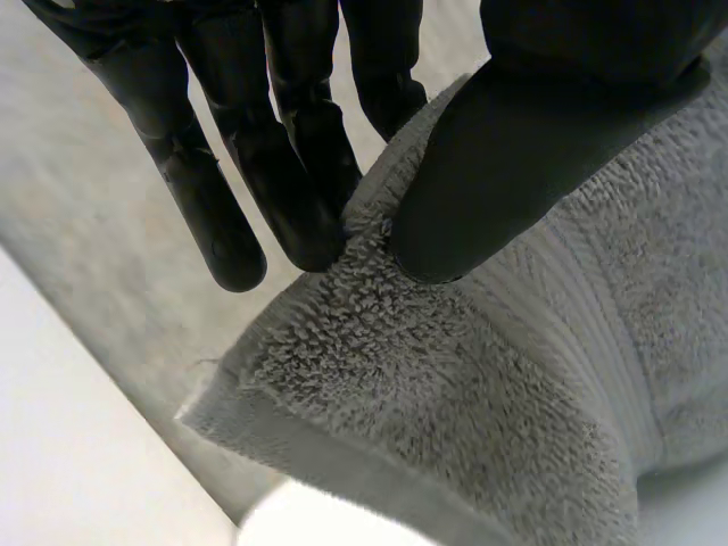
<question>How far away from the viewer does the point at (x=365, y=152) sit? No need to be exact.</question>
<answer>27 inches</answer>
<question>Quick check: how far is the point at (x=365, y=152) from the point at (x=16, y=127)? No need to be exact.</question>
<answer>19 inches</answer>
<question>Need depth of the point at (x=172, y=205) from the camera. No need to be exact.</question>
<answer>25 inches</answer>
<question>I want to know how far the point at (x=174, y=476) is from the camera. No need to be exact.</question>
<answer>24 inches</answer>
